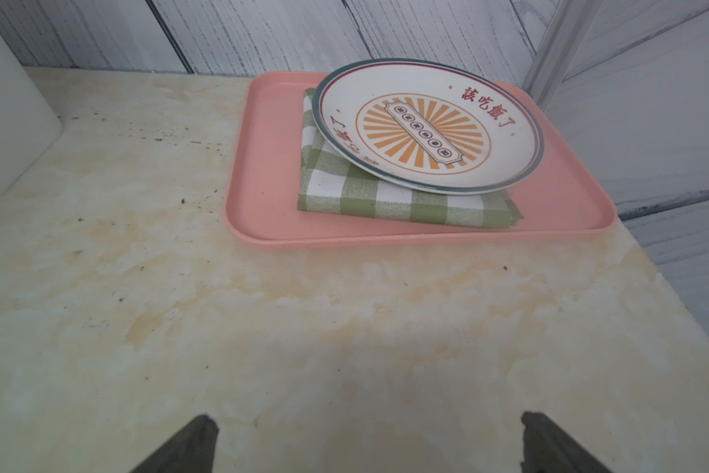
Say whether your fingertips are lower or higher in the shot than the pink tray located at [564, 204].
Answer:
lower
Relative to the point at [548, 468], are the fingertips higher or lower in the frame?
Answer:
higher
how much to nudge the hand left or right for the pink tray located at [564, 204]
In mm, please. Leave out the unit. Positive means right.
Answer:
+156
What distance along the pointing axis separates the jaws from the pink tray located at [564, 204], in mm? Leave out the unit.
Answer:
185
